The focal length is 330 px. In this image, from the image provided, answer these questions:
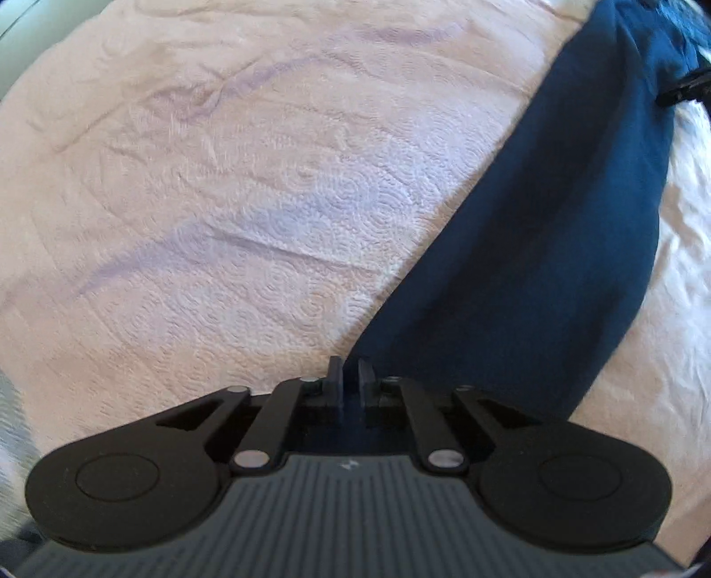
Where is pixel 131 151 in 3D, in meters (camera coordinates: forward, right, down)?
(0.198, -0.177, -0.108)

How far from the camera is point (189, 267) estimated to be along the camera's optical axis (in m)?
0.168

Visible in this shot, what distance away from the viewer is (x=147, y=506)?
42 millimetres

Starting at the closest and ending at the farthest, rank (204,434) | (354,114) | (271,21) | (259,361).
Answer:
(204,434)
(259,361)
(354,114)
(271,21)

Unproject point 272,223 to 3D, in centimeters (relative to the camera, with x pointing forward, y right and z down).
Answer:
(17.1, -4.5, -3.5)

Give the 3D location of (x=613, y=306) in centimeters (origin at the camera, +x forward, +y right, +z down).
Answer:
(14.9, 15.0, 1.0)

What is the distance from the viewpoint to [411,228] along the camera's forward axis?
0.539 feet

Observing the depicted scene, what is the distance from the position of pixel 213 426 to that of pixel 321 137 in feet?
0.564

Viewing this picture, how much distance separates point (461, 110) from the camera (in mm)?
188

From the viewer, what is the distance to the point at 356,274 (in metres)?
0.160

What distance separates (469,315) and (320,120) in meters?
0.148

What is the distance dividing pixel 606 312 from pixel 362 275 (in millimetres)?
143

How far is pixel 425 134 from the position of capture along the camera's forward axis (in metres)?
0.182

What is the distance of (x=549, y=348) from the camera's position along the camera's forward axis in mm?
148

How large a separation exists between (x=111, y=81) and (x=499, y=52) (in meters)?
0.404

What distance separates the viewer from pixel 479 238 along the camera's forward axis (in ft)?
0.525

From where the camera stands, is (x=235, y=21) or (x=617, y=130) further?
(x=235, y=21)

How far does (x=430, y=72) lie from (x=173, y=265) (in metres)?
0.219

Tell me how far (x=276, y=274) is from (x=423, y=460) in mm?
123

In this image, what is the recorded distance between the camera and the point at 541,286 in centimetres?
15.5

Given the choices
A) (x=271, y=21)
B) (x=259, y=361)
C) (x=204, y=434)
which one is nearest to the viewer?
(x=204, y=434)

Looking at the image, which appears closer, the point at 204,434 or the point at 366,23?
the point at 204,434
